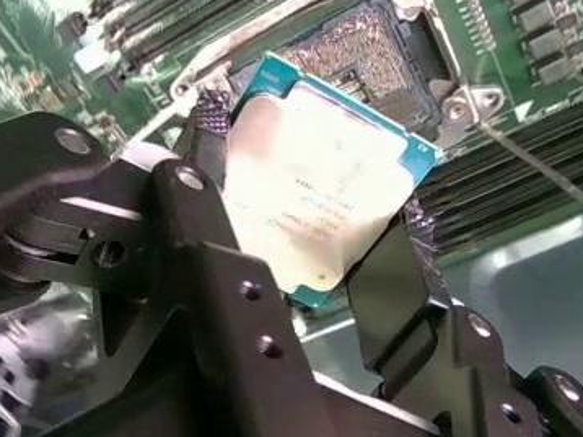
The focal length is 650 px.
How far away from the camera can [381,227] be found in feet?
0.495

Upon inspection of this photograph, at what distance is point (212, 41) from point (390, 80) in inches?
2.44

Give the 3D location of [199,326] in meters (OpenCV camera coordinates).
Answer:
(-0.012, 0.014, 0.080)

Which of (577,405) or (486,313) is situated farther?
(486,313)

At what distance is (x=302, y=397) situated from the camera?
7.3 centimetres

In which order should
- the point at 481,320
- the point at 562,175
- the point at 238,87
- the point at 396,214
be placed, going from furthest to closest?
the point at 562,175, the point at 238,87, the point at 396,214, the point at 481,320

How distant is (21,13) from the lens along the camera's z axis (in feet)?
0.710

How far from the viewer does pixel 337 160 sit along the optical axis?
0.463 feet

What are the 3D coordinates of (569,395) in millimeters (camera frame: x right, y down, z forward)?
(48, 30, 113)

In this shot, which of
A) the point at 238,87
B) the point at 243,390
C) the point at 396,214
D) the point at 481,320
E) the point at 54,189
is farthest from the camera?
the point at 238,87

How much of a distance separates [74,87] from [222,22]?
60 mm

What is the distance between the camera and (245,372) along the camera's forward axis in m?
0.071

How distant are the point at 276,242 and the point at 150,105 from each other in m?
0.107

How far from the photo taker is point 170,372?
7.8 centimetres

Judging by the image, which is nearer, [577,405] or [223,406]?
[223,406]

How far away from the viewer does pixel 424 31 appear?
0.220 metres

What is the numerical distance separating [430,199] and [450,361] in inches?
5.95

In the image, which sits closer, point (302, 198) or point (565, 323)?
point (302, 198)

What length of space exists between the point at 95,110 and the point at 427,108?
0.120 meters

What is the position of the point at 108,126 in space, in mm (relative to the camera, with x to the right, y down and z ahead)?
(-68, -34, 239)

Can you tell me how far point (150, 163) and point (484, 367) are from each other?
68 mm

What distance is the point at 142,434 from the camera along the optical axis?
0.066 meters

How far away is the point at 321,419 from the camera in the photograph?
7.1 centimetres
